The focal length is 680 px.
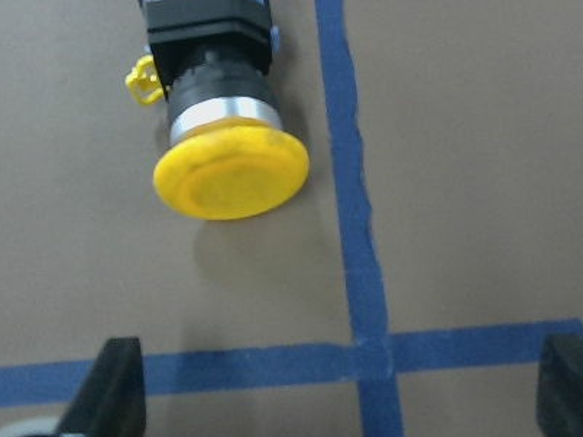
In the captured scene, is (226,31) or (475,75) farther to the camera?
(475,75)

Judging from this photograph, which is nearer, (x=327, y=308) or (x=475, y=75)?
(x=327, y=308)

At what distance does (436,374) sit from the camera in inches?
6.61

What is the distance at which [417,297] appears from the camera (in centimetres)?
17.5

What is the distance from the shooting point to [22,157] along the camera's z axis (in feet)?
0.63

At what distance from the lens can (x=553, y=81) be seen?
0.20 metres

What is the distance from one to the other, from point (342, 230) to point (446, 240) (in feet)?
0.09

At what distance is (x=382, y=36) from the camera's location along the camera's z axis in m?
0.21

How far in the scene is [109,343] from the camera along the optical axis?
0.473ft

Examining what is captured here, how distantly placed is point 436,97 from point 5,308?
0.436 ft

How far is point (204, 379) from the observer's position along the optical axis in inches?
6.62

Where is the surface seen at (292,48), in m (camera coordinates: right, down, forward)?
(0.000, -0.052, 0.206)

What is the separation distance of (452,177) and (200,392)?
0.09m

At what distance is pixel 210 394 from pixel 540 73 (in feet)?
0.44

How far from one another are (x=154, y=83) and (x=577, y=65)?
0.414ft

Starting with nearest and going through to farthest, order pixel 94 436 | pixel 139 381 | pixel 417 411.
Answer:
1. pixel 94 436
2. pixel 139 381
3. pixel 417 411

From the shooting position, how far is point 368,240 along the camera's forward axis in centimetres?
18.2

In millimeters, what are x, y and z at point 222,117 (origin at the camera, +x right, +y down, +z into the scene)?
(-17, -24, 161)

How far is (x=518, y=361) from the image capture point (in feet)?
0.55

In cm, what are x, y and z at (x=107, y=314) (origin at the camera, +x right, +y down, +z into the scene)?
(-4.7, 2.5, 17.5)

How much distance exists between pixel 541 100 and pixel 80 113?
0.14m

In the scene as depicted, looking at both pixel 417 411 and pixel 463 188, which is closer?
pixel 417 411

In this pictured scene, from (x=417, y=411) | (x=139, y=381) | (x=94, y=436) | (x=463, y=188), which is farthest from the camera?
(x=463, y=188)
